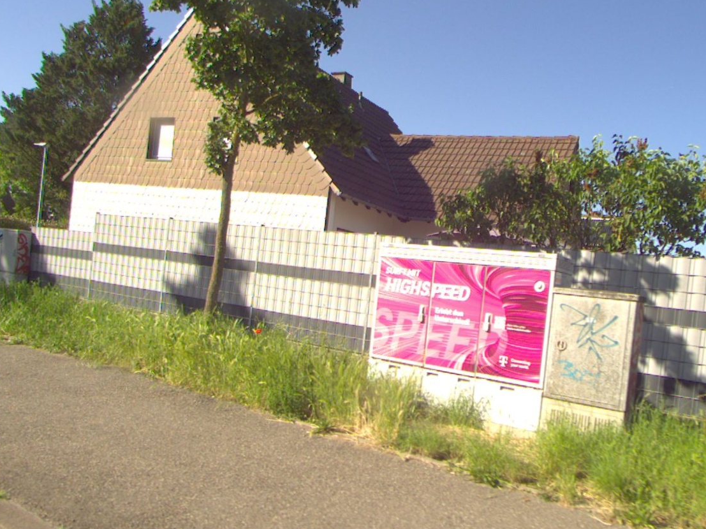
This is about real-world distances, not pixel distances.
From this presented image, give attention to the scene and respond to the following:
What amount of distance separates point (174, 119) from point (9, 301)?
9195 millimetres

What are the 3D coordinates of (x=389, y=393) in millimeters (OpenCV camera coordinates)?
(321, 1079, 5417)

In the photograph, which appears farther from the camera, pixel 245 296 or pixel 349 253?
pixel 245 296

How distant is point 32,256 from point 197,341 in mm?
10961

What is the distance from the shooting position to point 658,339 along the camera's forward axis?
23.8ft

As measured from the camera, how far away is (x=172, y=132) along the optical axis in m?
17.9

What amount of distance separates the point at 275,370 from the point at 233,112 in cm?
311

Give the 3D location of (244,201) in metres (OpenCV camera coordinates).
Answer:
(-2.67, -1.50, 16.25)

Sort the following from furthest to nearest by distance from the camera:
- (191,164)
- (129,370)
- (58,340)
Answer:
(191,164), (58,340), (129,370)

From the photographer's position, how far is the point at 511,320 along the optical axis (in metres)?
5.84

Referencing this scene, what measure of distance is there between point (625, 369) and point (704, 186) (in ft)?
12.0

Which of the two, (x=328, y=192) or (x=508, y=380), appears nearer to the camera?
(x=508, y=380)

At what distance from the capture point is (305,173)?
1537 centimetres

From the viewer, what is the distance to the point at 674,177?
732 cm

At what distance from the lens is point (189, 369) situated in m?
6.33

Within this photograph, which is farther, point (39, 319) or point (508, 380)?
point (39, 319)

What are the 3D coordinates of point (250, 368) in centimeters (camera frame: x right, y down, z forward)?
(-95, 94, 598)

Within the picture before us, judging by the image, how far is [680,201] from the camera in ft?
24.3

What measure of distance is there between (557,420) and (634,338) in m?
0.94

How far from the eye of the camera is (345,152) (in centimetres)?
912

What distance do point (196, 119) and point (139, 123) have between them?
2.07m

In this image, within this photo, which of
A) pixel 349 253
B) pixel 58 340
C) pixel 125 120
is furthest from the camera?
pixel 125 120

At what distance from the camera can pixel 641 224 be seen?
24.6 feet
